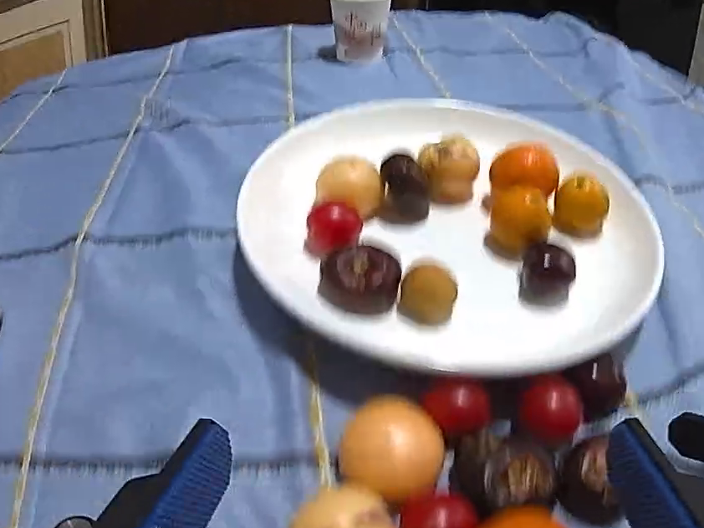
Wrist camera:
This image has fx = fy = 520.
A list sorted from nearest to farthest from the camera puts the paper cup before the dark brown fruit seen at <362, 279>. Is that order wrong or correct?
wrong
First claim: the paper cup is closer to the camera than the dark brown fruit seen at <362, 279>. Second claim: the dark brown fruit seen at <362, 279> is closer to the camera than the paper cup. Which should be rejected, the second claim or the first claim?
the first claim
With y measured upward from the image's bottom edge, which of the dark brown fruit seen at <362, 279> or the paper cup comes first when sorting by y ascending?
the dark brown fruit
